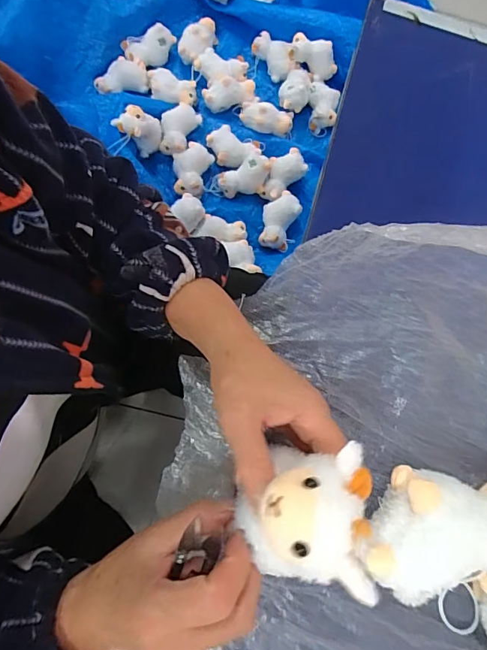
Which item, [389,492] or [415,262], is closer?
[389,492]

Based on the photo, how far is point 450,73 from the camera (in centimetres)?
40.0

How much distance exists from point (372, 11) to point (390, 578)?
50.7 cm

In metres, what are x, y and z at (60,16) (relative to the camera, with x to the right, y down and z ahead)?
(-0.365, -0.617, 0.789)

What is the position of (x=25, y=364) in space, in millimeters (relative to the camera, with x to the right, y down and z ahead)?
(-126, 21, 252)

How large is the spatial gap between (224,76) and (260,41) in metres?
0.143

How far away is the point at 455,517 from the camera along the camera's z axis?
272mm

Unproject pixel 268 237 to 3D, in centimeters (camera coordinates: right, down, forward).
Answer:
(5.3, -18.9, 86.4)

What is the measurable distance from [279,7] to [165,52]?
0.282 m

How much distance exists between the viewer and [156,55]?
0.893 metres

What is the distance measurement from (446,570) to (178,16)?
1096mm

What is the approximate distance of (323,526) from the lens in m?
0.214

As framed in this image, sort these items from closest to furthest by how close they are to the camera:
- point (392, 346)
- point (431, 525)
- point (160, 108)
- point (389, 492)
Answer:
point (431, 525) < point (389, 492) < point (392, 346) < point (160, 108)

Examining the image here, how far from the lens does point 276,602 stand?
1.033 feet

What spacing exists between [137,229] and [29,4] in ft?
2.560

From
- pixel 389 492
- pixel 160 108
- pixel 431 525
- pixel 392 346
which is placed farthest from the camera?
pixel 160 108

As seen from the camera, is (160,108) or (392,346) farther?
(160,108)

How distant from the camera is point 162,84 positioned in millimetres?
880

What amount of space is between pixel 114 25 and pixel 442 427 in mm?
1003

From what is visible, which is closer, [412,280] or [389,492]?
[389,492]

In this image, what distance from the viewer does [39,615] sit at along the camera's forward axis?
269 mm

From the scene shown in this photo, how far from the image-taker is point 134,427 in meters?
0.852

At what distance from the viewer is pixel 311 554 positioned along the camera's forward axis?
21.6 centimetres
